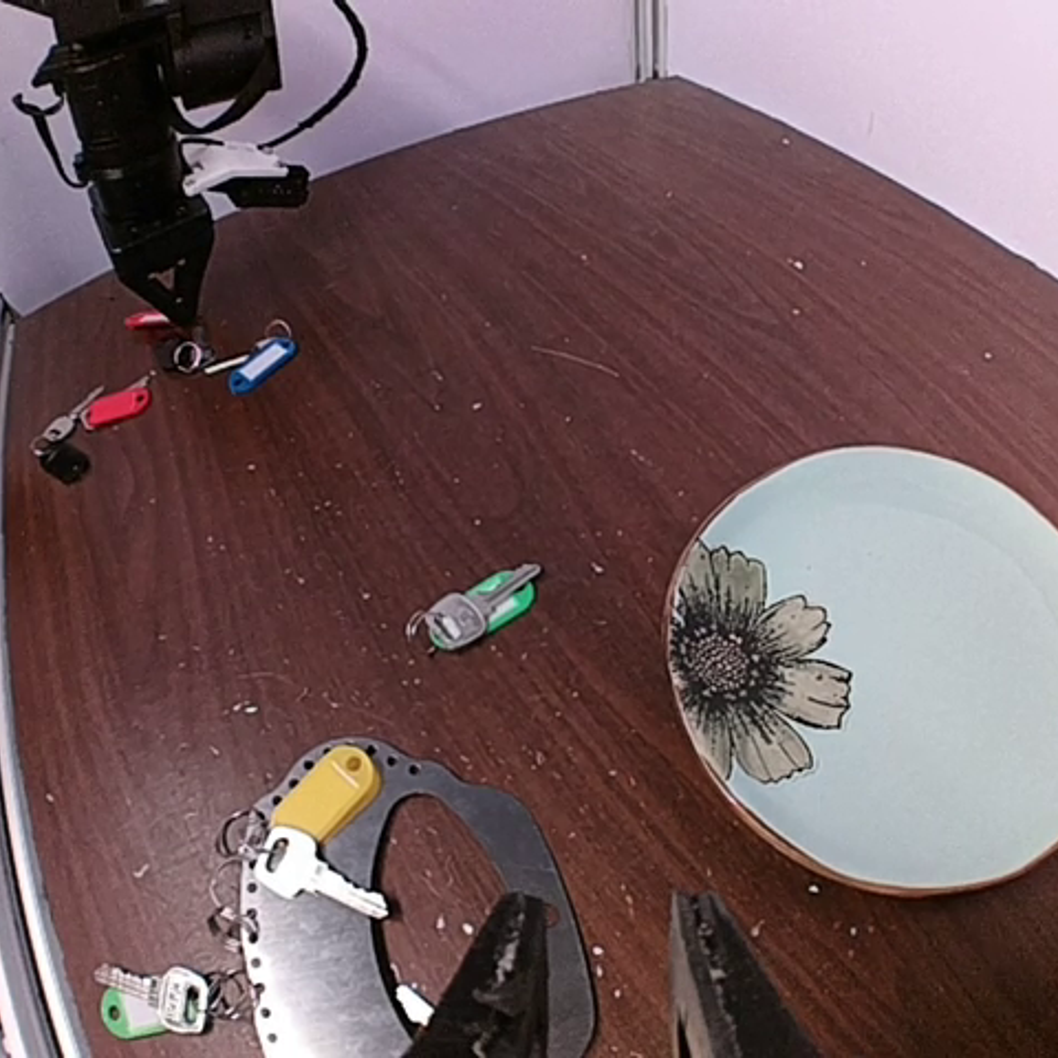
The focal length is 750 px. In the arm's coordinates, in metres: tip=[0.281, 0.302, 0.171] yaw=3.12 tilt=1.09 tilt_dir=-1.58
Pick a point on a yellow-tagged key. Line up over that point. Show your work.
Yellow-tagged key: at (342, 783)
Spot straight below the gripper: (617, 992)
Offset right in the picture ≈ -0.101 m
Offset up in the picture ≈ 0.073 m
Picture right, in the arm's axes = (cos(yaw), sin(yaw)) = (cos(3.12), sin(3.12)) = (-1.000, 0.022)
Picture up, in the arm's axes = (-sin(yaw), cos(yaw)) = (-0.022, -1.000)
Move = offset right · picture right + offset up · picture up = -0.101 · (-1.000, 0.022) + 0.073 · (-0.022, -1.000) = (0.099, -0.075) m
Target = tip + move = (0.281, 0.302) + (0.099, -0.075) = (0.380, 0.227) m
Length of the move = √(0.099² + (-0.075)²) = 0.124 m
Lined up before the move (within 0.02 m)? 0.124 ≥ 0.02, so no
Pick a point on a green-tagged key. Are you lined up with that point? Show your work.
Green-tagged key: at (459, 618)
Spot straight below the gripper: (617, 992)
Offset right in the picture ≈ -0.061 m
Offset up in the picture ≈ 0.147 m
Picture right, in the arm's axes = (cos(yaw), sin(yaw)) = (cos(3.12), sin(3.12)) = (-1.000, 0.022)
Picture up, in the arm's axes = (-sin(yaw), cos(yaw)) = (-0.022, -1.000)
Move = offset right · picture right + offset up · picture up = -0.061 · (-1.000, 0.022) + 0.147 · (-0.022, -1.000) = (0.058, -0.148) m
Target = tip + move = (0.281, 0.302) + (0.058, -0.148) = (0.339, 0.154) m
Length of the move = √(0.058² + (-0.148)²) = 0.159 m
Lined up (within 0.02 m)? 0.159 ≥ 0.02, so no
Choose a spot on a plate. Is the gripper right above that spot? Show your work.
Plate: at (900, 666)
Spot straight below the gripper: (617, 992)
Offset right in the picture ≈ 0.116 m
Offset up in the picture ≈ 0.114 m
Picture right, in the arm's axes = (cos(yaw), sin(yaw)) = (cos(3.12), sin(3.12)) = (-1.000, 0.022)
Picture up, in the arm's axes = (-sin(yaw), cos(yaw)) = (-0.022, -1.000)
Move = offset right · picture right + offset up · picture up = 0.116 · (-1.000, 0.022) + 0.114 · (-0.022, -1.000) = (-0.119, -0.111) m
Target = tip + move = (0.281, 0.302) + (-0.119, -0.111) = (0.162, 0.191) m
Length of the move = √((-0.119)² + (-0.111)²) = 0.163 m
Lined up (within 0.02 m)? 0.163 ≥ 0.02, so no
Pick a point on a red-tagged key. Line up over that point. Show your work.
Red-tagged key: at (126, 406)
Spot straight below the gripper: (617, 992)
Offset right in the picture ≈ -0.296 m
Offset up in the picture ≈ 0.300 m
Picture right, in the arm's axes = (cos(yaw), sin(yaw)) = (cos(3.12), sin(3.12)) = (-1.000, 0.022)
Picture up, in the arm's axes = (-sin(yaw), cos(yaw)) = (-0.022, -1.000)
Move = offset right · picture right + offset up · picture up = -0.296 · (-1.000, 0.022) + 0.300 · (-0.022, -1.000) = (0.289, -0.307) m
Target = tip + move = (0.281, 0.302) + (0.289, -0.307) = (0.570, -0.005) m
Length of the move = √(0.289² + (-0.307)²) = 0.422 m
Lined up before the move (within 0.02 m)? 0.422 ≥ 0.02, so no
